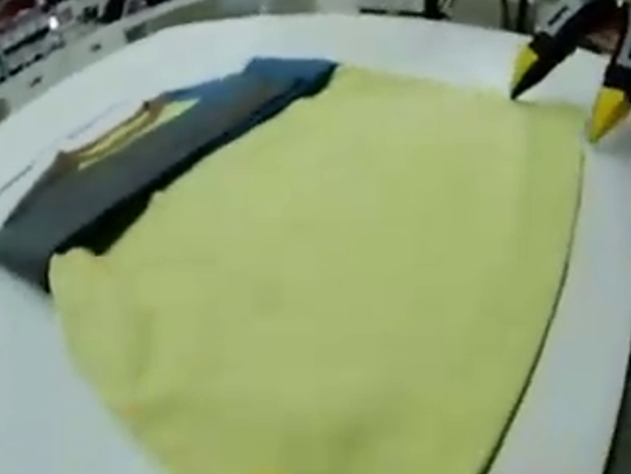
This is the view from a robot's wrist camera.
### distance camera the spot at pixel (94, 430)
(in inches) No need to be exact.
6 inches

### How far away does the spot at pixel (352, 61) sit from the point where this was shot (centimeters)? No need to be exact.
44 centimeters

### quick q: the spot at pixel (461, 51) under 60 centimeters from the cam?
yep

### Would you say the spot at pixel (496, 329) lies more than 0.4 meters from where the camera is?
nope

